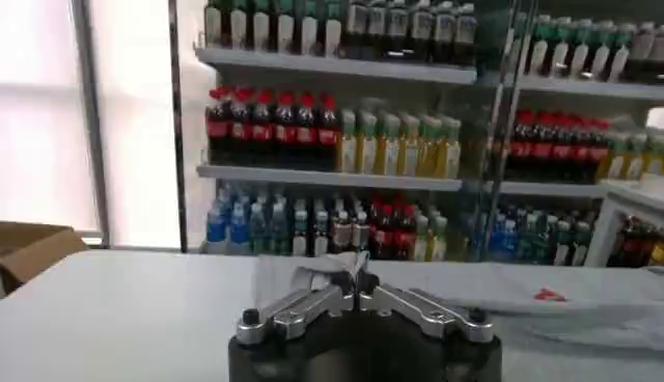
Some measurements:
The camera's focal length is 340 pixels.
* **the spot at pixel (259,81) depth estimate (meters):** 1.37
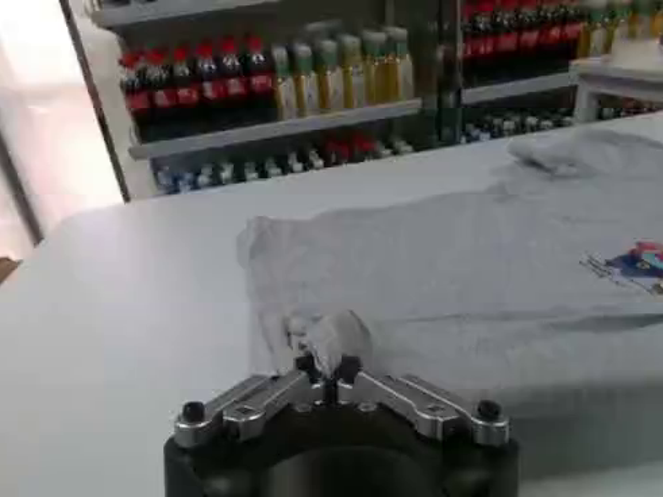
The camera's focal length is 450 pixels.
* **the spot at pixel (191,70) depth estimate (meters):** 1.25
